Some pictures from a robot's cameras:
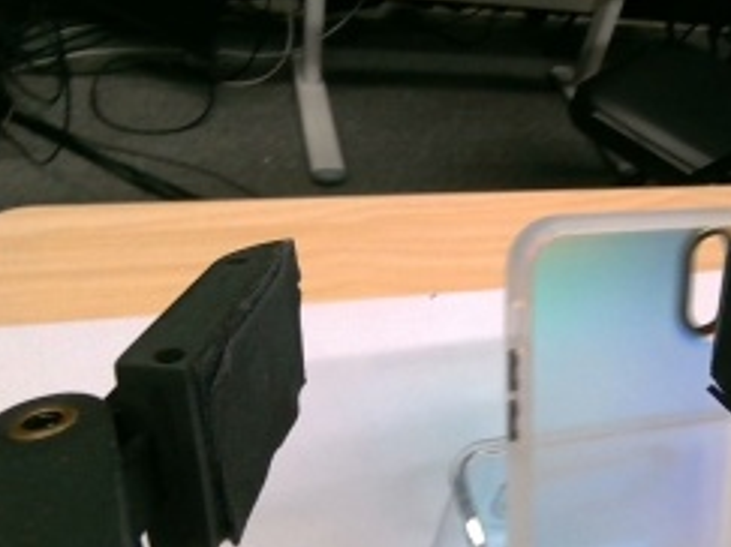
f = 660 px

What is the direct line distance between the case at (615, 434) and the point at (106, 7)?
Best guess: 169.3 cm.

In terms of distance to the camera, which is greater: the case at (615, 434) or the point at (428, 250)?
the point at (428, 250)

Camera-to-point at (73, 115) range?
148.5 cm from the camera.

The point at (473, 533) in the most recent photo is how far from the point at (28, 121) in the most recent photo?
Around 142.4 cm.

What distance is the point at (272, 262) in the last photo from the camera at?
Around 9.6 cm.

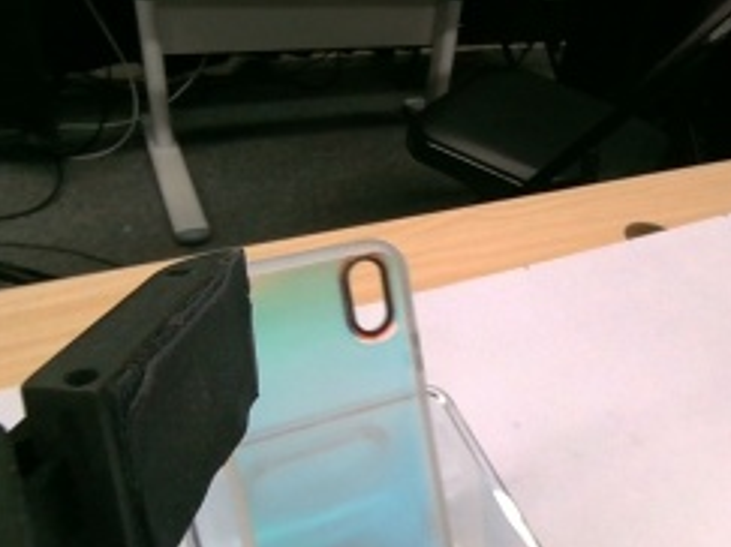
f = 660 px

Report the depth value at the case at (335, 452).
Somewhere near 23.8 cm.

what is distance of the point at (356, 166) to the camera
Roughly 174.7 cm.

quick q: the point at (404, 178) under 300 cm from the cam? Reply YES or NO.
YES.

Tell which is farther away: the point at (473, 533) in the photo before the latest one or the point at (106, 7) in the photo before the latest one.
Farther: the point at (106, 7) in the photo before the latest one

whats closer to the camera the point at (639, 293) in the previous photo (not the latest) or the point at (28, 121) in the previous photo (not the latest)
It's the point at (639, 293) in the previous photo (not the latest).

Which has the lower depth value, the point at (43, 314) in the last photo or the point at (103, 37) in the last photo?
The point at (43, 314) in the last photo is in front.

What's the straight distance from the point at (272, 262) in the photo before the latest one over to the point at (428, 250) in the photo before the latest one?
The distance is about 26.3 cm.

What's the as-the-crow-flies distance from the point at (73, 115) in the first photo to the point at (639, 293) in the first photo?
My estimate is 152.5 cm.

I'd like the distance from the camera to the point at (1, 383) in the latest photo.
That's 35.6 cm.

